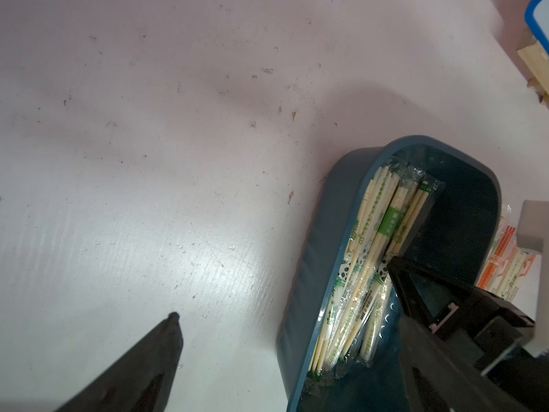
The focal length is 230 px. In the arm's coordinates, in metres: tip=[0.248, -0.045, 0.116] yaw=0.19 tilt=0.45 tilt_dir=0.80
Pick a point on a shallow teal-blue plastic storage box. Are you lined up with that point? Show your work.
Shallow teal-blue plastic storage box: pixel (449, 246)
Going straight down, the gripper lands at: (240, 242)
Offset right in the picture: about 0.211 m
Offset up in the picture: about -0.024 m
Picture right, in the arm's axes = (cos(yaw), sin(yaw)) = (cos(0.19), sin(0.19)) = (0.982, 0.189)
Picture up, in the arm's axes = (-sin(yaw), cos(yaw)) = (-0.189, 0.982)
Move = offset right * picture right + offset up * picture up = 0.211 * (0.982, 0.189) + (-0.024) * (-0.189, 0.982) = (0.212, 0.016) m
Goal = tip + move = (0.248, -0.045) + (0.212, 0.016) = (0.460, -0.029) m
Distance to move = sqrt(0.212^2 + 0.016^2) = 0.213 m
Lined up (within 0.02 m)? 0.213 >= 0.02, so no
